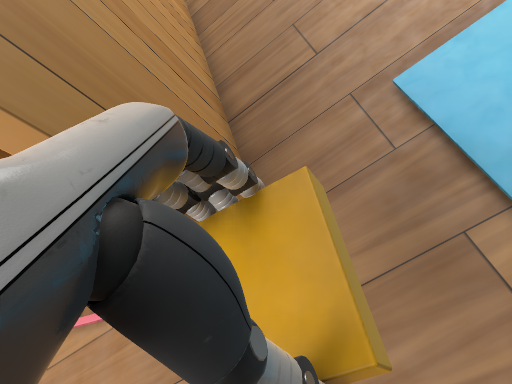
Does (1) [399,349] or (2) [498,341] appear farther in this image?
(1) [399,349]

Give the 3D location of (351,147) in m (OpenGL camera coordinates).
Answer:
(0.130, 0.060, -0.465)

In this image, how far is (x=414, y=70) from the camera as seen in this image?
447 mm

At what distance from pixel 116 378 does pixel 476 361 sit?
47.6 cm

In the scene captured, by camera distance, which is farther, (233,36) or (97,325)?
(233,36)

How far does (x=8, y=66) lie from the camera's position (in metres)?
0.233

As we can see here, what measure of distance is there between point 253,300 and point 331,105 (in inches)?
14.80

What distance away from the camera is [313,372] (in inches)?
6.64

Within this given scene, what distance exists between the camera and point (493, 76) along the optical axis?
0.383 m

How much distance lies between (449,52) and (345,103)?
142mm

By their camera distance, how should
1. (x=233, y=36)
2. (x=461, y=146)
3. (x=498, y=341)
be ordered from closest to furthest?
(x=498, y=341), (x=461, y=146), (x=233, y=36)

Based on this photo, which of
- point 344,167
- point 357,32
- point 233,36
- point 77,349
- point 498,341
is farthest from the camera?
point 233,36

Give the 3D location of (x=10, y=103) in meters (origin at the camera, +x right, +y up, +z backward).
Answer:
(-0.154, 0.056, -0.215)

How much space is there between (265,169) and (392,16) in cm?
30.9

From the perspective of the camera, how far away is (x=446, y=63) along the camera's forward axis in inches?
16.71

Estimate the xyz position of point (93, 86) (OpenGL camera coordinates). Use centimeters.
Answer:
(-14.8, 9.6, -31.2)

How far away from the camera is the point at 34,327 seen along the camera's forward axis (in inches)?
2.89

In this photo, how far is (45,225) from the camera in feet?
0.264

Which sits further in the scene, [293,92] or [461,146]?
[293,92]

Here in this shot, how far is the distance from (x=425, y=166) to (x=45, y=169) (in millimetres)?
396

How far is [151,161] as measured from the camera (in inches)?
5.00

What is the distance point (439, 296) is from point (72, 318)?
13.24 inches

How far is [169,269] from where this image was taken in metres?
0.100
